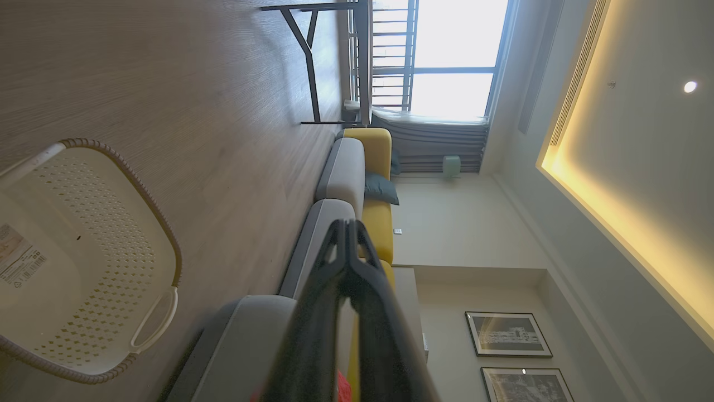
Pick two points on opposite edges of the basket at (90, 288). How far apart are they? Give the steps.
Actual size ≈ 30.5 cm
Opposite edges: (90, 140), (90, 383)
Size in pixels = 383 − 140 = 243 px
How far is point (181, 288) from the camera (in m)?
0.699
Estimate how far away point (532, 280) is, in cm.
281.8
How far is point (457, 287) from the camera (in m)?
2.942
